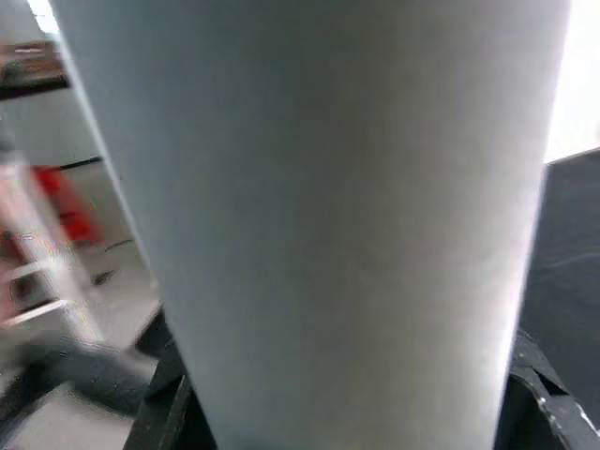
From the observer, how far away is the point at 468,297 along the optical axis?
0.050 m

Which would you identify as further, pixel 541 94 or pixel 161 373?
pixel 161 373

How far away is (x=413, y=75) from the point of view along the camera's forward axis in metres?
0.038

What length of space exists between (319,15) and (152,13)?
0.055 ft

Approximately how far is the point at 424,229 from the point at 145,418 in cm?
5.3

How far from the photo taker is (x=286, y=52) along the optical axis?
3.7cm

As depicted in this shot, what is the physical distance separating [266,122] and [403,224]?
2.0cm

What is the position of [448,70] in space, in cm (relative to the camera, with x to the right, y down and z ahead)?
(1.5, -1.5, 3.9)

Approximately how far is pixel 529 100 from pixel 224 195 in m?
0.036

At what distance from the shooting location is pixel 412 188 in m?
0.043

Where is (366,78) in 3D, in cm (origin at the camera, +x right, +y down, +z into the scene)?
(0.7, -1.4, 3.8)

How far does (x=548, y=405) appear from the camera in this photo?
0.196 feet

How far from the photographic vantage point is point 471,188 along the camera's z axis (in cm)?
4.4

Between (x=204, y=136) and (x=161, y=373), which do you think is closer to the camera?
(x=204, y=136)

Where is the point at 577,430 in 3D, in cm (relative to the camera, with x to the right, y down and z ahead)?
(4.2, 3.2, 5.8)

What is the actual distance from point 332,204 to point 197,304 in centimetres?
2.4

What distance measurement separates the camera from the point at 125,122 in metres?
0.044

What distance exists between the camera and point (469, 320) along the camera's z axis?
5.2 centimetres

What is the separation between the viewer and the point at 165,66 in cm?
3.9

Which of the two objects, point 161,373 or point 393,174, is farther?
point 161,373
